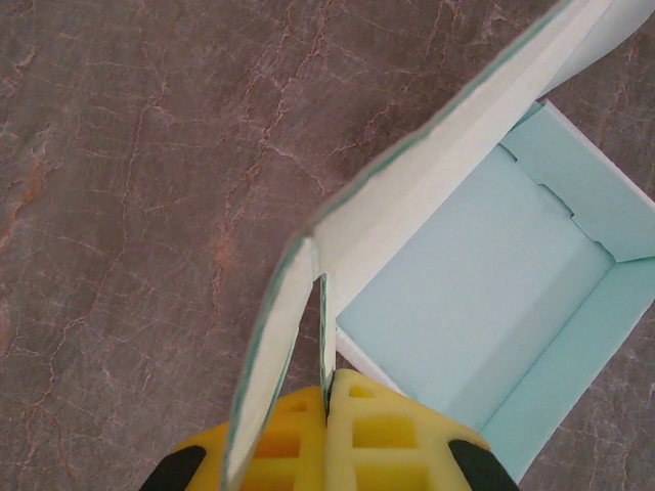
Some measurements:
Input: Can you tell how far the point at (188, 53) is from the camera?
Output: 0.216 metres
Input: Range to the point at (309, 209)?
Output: 0.215 metres
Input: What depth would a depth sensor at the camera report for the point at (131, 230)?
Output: 0.203 metres
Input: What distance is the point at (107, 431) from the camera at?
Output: 0.193 metres
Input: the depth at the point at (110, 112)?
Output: 0.208 metres
